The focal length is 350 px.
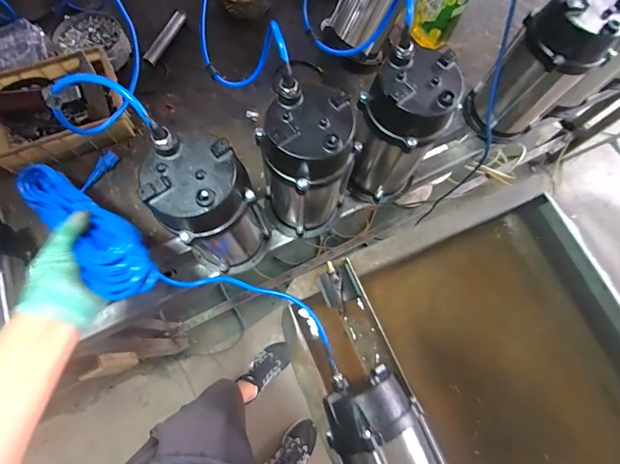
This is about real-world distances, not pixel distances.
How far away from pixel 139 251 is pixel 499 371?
0.757 m

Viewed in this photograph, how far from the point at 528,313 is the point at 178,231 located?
2.399 feet

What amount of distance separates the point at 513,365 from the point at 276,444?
0.831m

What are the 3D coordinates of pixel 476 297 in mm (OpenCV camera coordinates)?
(370, 145, 773)

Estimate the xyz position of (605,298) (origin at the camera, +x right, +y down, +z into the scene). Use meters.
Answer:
(0.548, 0.124, 0.645)

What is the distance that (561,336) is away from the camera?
72.7cm

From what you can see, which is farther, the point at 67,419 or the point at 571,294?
the point at 67,419

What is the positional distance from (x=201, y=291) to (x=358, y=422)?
35.46 inches

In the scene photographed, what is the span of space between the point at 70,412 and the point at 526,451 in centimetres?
135.0

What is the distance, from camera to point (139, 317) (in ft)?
1.991

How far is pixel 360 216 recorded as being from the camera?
1.464m

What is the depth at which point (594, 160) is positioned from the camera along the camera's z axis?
1.571 meters

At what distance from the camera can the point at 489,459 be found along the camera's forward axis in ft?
2.356

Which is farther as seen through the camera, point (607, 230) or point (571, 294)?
point (607, 230)

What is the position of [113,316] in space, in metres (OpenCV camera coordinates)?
(-0.331, 0.143, 0.584)

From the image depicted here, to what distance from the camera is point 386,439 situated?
1.446 feet

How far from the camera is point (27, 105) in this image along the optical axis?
646 millimetres

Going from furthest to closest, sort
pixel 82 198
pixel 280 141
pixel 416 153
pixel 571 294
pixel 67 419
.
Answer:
1. pixel 67 419
2. pixel 571 294
3. pixel 416 153
4. pixel 82 198
5. pixel 280 141

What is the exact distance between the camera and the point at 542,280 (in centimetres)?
73.2

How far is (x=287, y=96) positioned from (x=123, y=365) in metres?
0.726

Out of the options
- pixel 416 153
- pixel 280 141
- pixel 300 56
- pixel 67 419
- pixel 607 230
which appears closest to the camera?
pixel 280 141

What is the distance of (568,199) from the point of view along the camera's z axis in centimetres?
161.2

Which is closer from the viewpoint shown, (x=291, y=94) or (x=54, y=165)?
(x=291, y=94)
